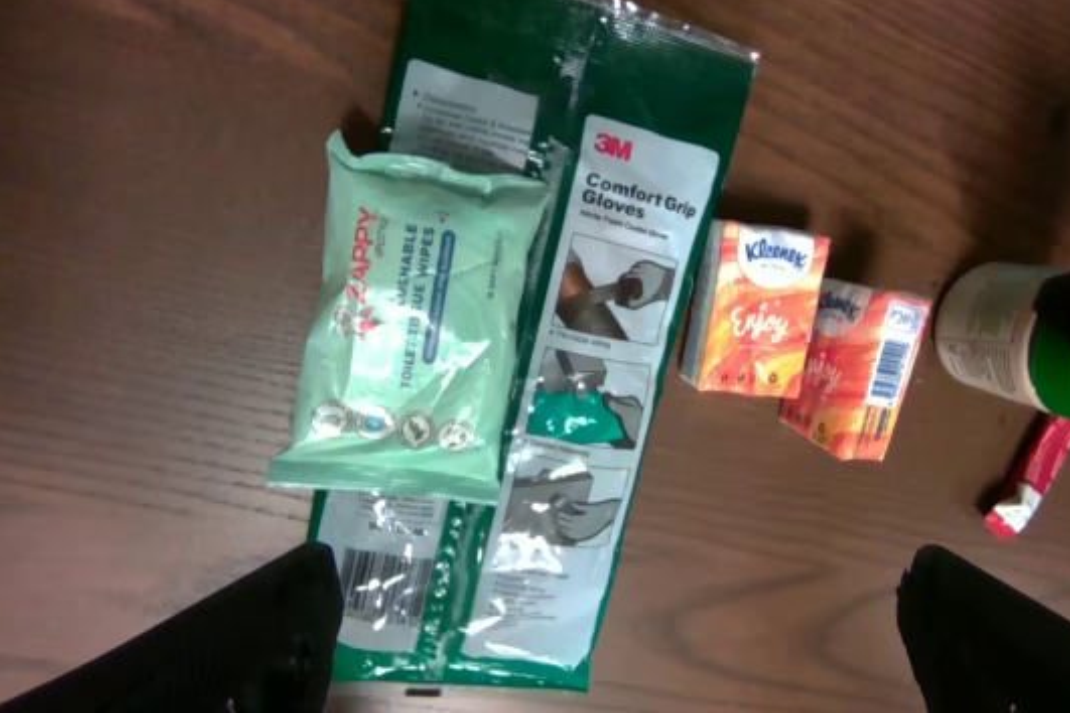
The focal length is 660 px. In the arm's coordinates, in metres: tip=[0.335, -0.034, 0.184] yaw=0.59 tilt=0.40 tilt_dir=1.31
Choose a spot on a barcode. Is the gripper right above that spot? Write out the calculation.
Barcode: pixel (383, 579)
Spot straight below the gripper: (483, 358)
Offset right in the picture ≈ -0.042 m
Offset up in the picture ≈ -0.097 m
Picture right, in the arm's axes = (cos(yaw), sin(yaw)) = (cos(0.59), sin(0.59)) = (0.831, 0.556)
Picture up, in the arm's axes = (-sin(yaw), cos(yaw)) = (-0.556, 0.831)
Move = offset right × picture right + offset up × picture up = -0.042 × (0.831, 0.556) + (-0.097) × (-0.556, 0.831) = (0.019, -0.104) m
Target = tip + move = (0.335, -0.034) + (0.019, -0.104) = (0.354, -0.138) m
Length of the move = √(0.019² + (-0.104)²) = 0.106 m
Lined up (within 0.02 m)? 0.106 ≥ 0.02, so no
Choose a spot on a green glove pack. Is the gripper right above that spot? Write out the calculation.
Green glove pack: pixel (559, 87)
Spot straight below the gripper: (483, 358)
Offset right in the picture ≈ 0.034 m
Offset up in the picture ≈ 0.103 m
Picture right, in the arm's axes = (cos(yaw), sin(yaw)) = (cos(0.59), sin(0.59)) = (0.831, 0.556)
Picture up, in the arm's axes = (-sin(yaw), cos(yaw)) = (-0.556, 0.831)
Move = offset right × picture right + offset up × picture up = 0.034 × (0.831, 0.556) + 0.103 × (-0.556, 0.831) = (-0.029, 0.104) m
Target = tip + move = (0.335, -0.034) + (-0.029, 0.104) = (0.306, 0.070) m
Length of the move = √((-0.029)² + 0.104²) = 0.108 m
Lined up (within 0.02 m)? 0.108 ≥ 0.02, so no
